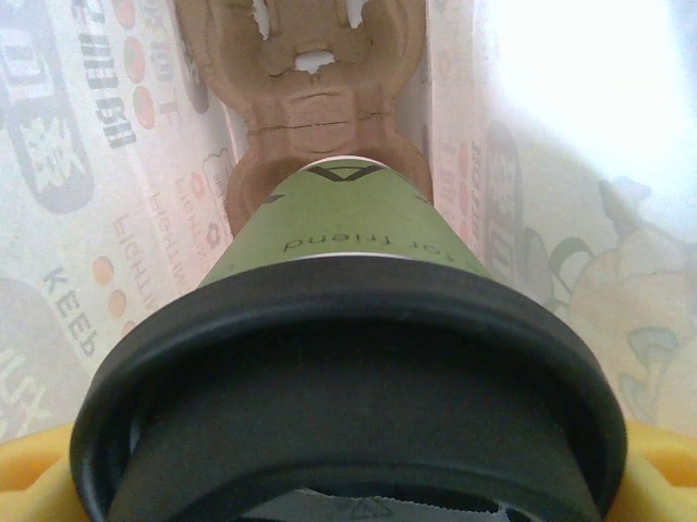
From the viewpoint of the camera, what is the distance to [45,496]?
0.231 ft

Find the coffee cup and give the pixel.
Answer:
(349, 223)

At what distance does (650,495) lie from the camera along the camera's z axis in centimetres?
7.1

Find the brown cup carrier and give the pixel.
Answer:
[309,77]

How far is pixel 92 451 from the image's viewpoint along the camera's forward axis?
0.064 metres

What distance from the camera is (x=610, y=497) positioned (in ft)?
0.253

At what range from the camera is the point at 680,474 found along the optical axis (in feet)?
0.219

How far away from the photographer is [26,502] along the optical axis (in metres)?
0.067

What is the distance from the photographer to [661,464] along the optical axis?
0.229 ft
